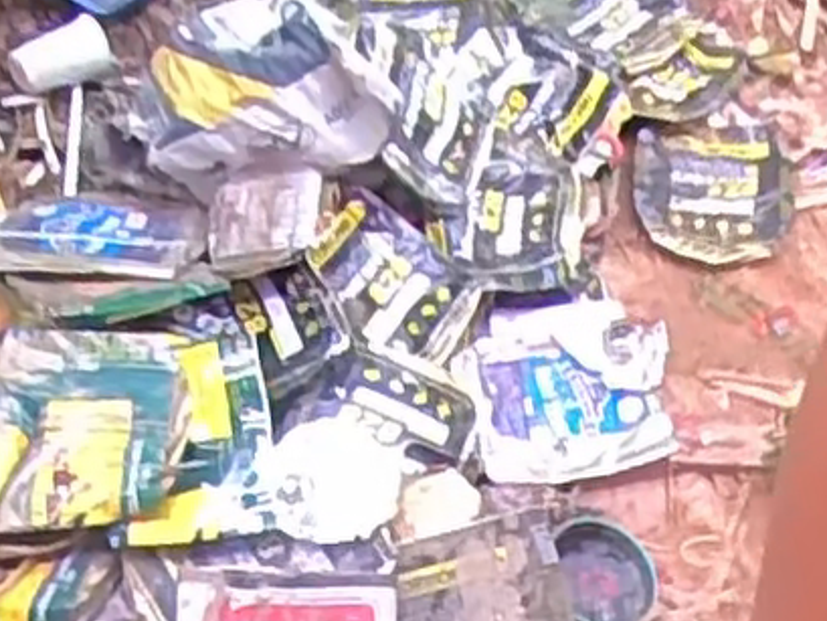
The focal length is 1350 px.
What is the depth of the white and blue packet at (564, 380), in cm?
170.7
